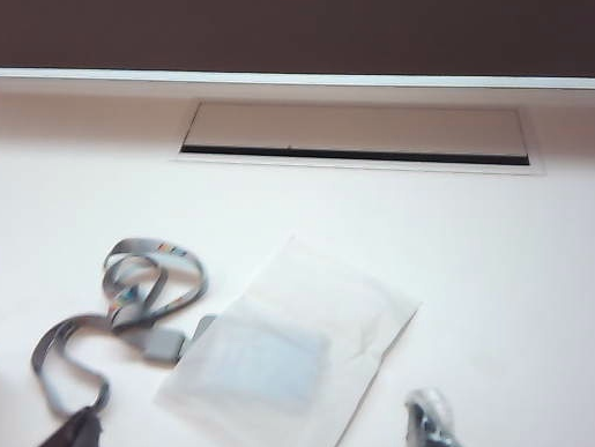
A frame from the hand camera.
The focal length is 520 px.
Comparing the point at <349, 91> and the point at <381, 283>, the smaller distance from the camera belongs to the point at <381, 283>.
From where the picture was taken, the point at <481, 149> is about 56 cm away.
Comparing the point at <283, 287> and the point at <143, 162>, the more distant object is the point at <143, 162>.
The point at <233, 65> lies at roughly 63 cm from the camera.
Relative to the camera, the point at <392, 91> sits at a depth of 64 cm.
